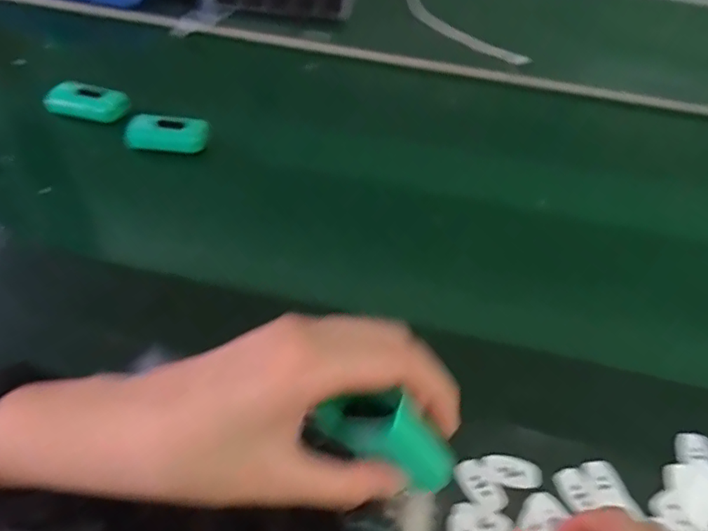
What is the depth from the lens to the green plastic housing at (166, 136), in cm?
52.1
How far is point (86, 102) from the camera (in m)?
0.542
